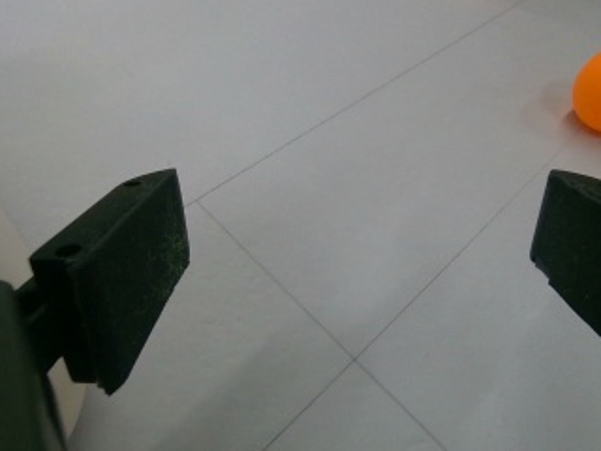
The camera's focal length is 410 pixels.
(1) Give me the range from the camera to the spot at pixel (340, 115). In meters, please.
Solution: ~0.204 meters
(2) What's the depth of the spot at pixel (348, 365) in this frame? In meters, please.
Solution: ~0.128 meters
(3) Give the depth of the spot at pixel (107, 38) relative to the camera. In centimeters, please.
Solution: ~25.2 centimeters
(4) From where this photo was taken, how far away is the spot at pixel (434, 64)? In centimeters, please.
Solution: ~23.1 centimeters
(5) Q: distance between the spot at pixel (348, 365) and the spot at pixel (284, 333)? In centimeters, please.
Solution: ~2.3 centimeters
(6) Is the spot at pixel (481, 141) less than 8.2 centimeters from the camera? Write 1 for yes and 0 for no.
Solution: 0
